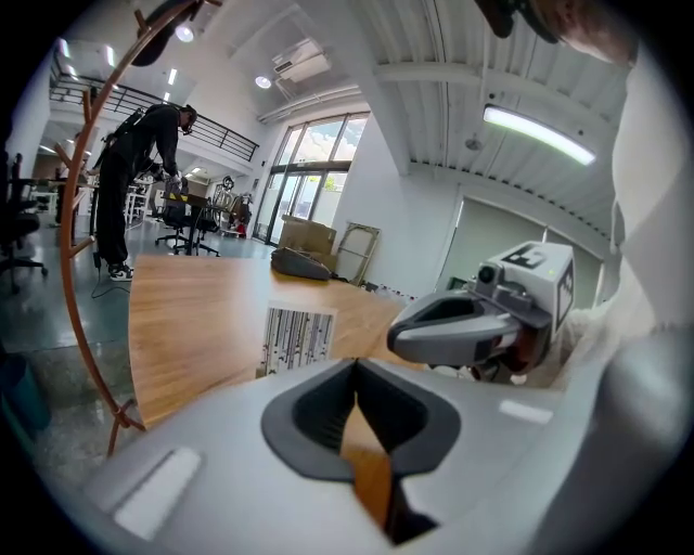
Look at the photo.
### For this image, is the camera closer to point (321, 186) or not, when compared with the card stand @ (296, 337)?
No

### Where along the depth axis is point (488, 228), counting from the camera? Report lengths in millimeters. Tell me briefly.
Point (488, 228) lies at roughly 2345 millimeters from the camera.

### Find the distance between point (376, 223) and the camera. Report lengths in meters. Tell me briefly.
Along the camera's viewing axis, point (376, 223) is 3.038 meters out.

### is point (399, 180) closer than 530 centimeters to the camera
Yes

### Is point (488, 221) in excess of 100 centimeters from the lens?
Yes

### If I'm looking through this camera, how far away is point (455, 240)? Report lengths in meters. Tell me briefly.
From where the picture was taken, point (455, 240) is about 2.585 meters away.

